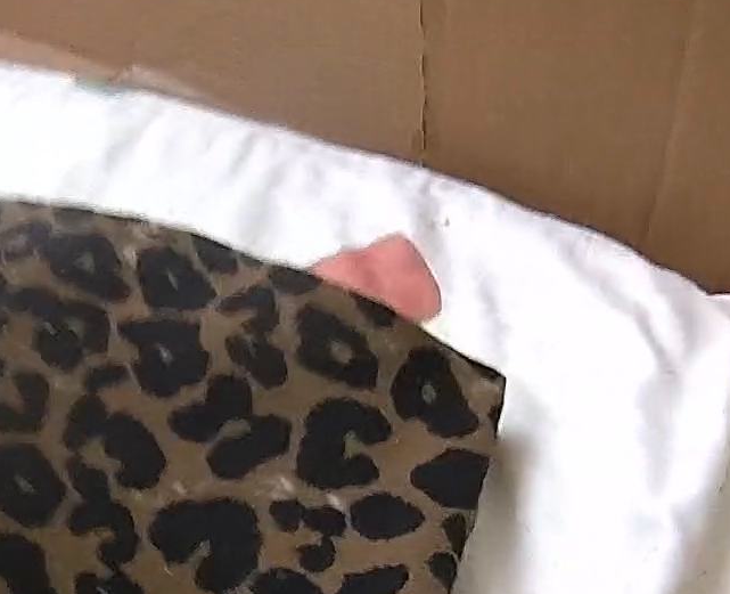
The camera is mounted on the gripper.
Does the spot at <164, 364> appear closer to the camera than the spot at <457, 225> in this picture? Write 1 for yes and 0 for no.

1

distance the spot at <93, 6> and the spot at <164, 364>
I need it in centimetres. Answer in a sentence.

As the crow flies, the spot at <93, 6> to the spot at <164, 364> is 37.4 cm.

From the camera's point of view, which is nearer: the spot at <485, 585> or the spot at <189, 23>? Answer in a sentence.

Comparing how far the spot at <485, 585> and the spot at <189, 23> are from the camera, the nearer is the spot at <485, 585>.

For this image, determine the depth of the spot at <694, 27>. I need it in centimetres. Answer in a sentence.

The spot at <694, 27> is at a depth of 29.1 cm.

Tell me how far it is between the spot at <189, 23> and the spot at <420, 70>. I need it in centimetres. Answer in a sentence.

The segment joining the spot at <189, 23> and the spot at <420, 70> has a length of 15.9 cm.

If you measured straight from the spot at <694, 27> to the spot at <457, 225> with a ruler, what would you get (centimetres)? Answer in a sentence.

The estimated distance from the spot at <457, 225> to the spot at <694, 27> is 13.0 cm.

